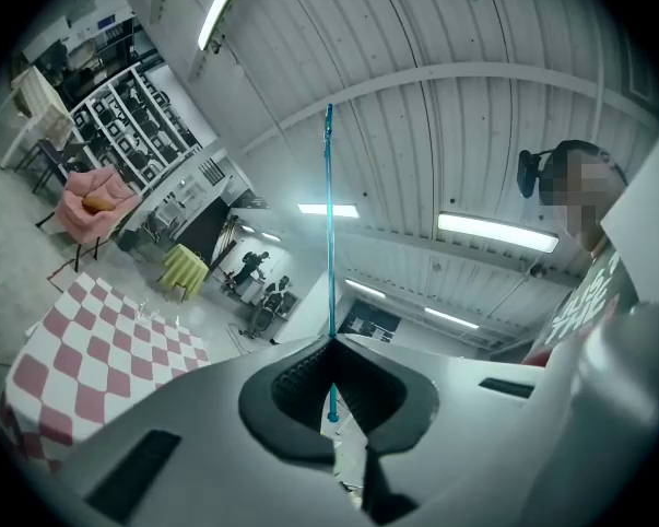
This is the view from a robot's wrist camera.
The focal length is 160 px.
**Question:** Estimate how far from the lens the surface at column 211, row 207 is. In feet, please.
**Answer:** 21.0 ft.

**Question:** How far into the scene is the surface at column 341, row 279, counting from the camera in feet?
**Answer:** 16.7 ft.

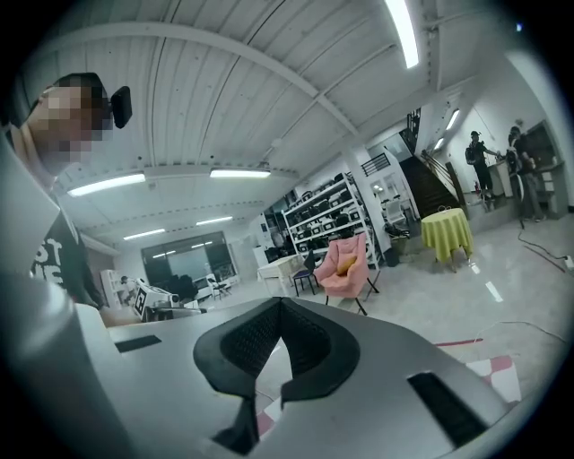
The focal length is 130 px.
**Question:** Estimate how far from the lens the surface at column 275, row 125 is. In feet, please.
**Answer:** 6.1 ft.

**Question:** How far into the scene is the surface at column 300, row 151, counting from the camera in feet?
**Answer:** 9.2 ft.

